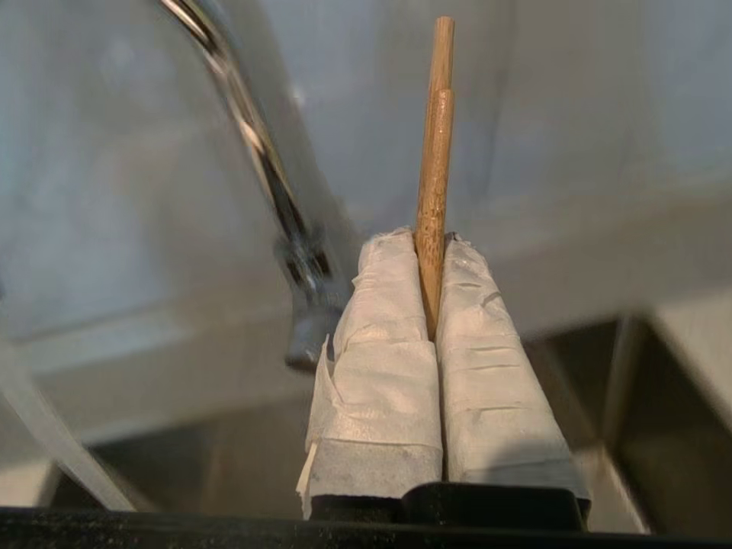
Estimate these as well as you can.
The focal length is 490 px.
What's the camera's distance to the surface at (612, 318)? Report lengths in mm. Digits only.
407
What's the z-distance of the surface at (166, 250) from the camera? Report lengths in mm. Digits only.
437
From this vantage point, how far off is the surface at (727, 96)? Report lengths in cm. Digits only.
40.0
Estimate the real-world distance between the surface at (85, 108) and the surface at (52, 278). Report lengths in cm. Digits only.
17.0
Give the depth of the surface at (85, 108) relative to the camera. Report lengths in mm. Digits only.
353
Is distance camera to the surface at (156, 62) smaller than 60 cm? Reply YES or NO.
YES.
